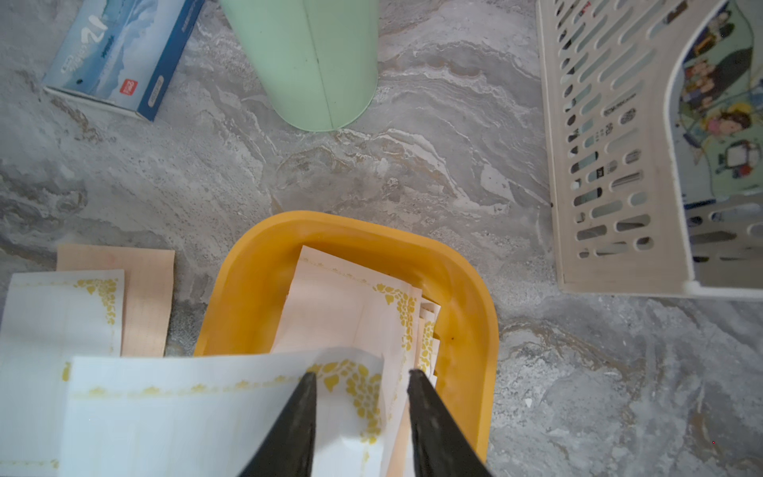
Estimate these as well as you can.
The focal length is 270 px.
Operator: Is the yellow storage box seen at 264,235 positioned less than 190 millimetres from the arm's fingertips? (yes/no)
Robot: Yes
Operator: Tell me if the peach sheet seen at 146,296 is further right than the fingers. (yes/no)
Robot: No
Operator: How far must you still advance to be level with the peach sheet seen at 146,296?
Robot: The fingertips would come level with the peach sheet seen at 146,296 after a forward move of 114 millimetres.
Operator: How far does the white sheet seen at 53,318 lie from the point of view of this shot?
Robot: Along the camera's viewing axis, the white sheet seen at 53,318 is 221 millimetres out.
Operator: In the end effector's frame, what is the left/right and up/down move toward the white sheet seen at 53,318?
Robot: In the gripper frame, pointing the fingers straight at the white sheet seen at 53,318 calls for a shift of 263 millimetres to the left and 69 millimetres down.
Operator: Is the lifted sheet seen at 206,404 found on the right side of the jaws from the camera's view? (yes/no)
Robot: No
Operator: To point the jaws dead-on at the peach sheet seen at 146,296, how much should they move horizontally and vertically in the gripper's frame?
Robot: The in-plane displacement from the gripper axis to the peach sheet seen at 146,296 amounts to 185 millimetres to the left and 54 millimetres down.
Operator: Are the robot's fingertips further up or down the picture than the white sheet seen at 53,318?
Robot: The robot's fingertips are further down in the picture.
